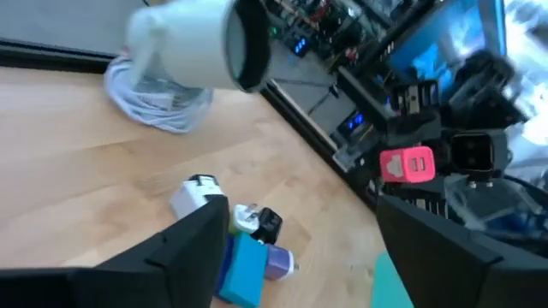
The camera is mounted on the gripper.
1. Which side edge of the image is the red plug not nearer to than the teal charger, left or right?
left
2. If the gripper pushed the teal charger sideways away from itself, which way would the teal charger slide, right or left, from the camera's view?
left
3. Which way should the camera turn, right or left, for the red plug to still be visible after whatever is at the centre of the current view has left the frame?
right
